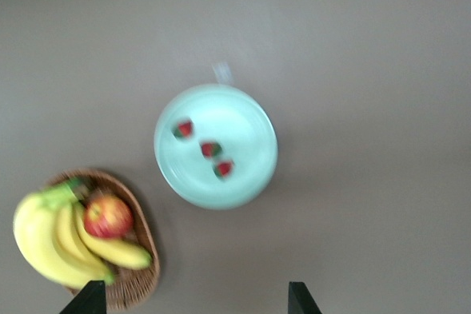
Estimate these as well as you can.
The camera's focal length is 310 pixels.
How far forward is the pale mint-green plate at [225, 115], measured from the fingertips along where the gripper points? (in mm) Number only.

357

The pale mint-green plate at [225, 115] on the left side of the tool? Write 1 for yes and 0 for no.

0

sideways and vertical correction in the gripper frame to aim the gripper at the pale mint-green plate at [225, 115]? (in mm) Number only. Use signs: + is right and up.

[22, 123]

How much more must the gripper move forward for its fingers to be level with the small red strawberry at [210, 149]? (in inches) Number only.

13.8

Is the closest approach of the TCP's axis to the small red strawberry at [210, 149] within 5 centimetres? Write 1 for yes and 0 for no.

0

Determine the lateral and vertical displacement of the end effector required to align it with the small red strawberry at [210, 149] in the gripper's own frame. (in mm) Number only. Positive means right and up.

[-2, 67]

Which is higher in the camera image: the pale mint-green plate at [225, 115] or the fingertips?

the pale mint-green plate at [225, 115]

